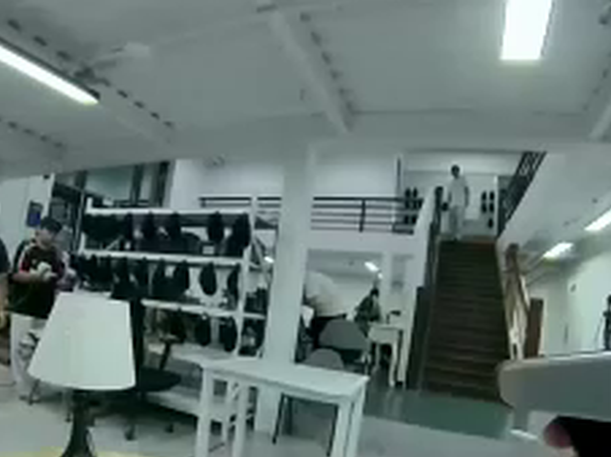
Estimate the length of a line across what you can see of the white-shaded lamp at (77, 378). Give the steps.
Real size ≈ 19.2 cm
Edges: (33, 378), (133, 378)
Apparent size = 133 − 33 = 100 px
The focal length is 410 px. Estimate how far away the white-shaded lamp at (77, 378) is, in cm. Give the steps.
Depth = focal length × real size / apparent size = 410 × 19.2 / 100 = 78.7 cm
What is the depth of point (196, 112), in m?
3.920
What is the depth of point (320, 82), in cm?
277.4
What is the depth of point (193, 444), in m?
2.951
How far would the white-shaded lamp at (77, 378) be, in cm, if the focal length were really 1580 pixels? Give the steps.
Depth = focal length × real size / apparent size = 1580 × 19.2 / 100 = 303.4 cm
